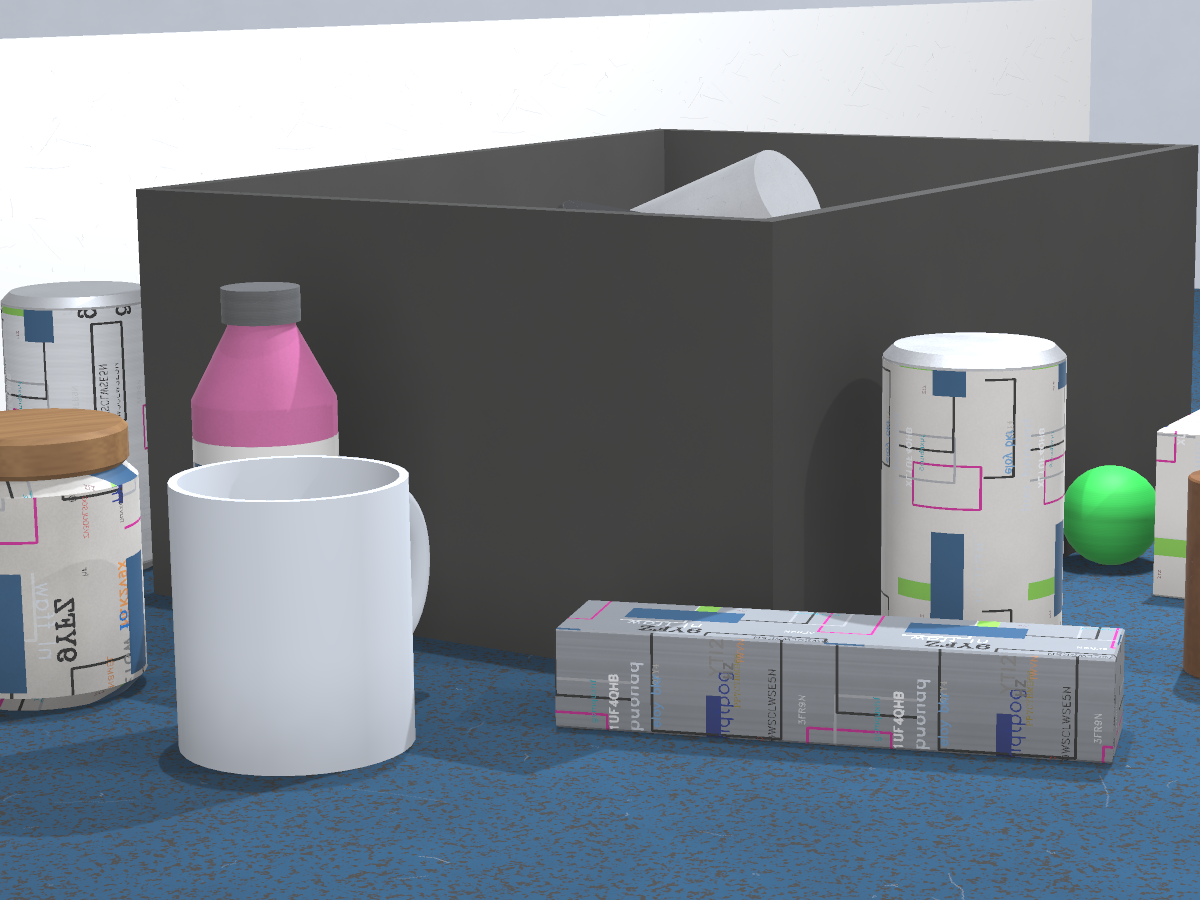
Question: So how far away from us is pixel (x=328, y=250) in this picture?
Answer: 104.1 cm or so.

Question: Note to self: check how much farther the ball @ (x=1110, y=515) is from the camera than the can @ (x=973, y=478).
Answer: Around 18.9 cm deeper.

Question: Is pixel (x=1179, y=517) farther from the camera than the mug @ (x=295, y=612), or is it the other way around?
Answer: Pixel (x=1179, y=517) is more distant.

Question: How far off is the ball @ (x=1110, y=515) from pixel (x=711, y=451)?
Answer: I get 24.8 cm.

Question: Where along the depth axis is the box @ (x=843, y=679), counting from the camera?
Answer: That's 89.1 cm.

